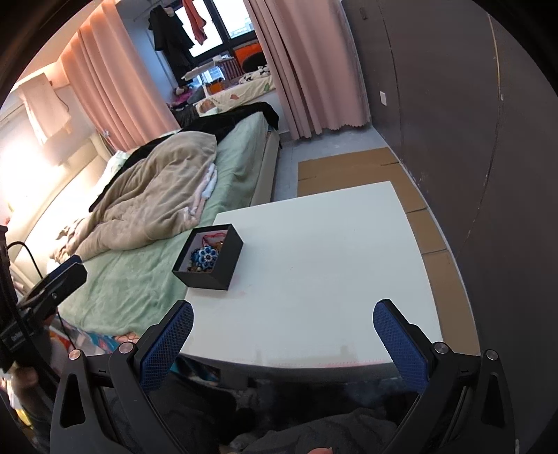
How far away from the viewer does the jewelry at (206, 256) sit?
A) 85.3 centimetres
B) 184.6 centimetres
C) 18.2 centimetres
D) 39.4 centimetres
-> D
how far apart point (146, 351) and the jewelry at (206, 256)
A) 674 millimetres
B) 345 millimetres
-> B
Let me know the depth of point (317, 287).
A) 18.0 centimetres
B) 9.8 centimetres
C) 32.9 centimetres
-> C
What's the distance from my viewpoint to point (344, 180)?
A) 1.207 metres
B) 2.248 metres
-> A
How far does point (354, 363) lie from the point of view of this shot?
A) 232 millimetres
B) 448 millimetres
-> A
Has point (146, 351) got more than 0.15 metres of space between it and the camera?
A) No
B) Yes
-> A
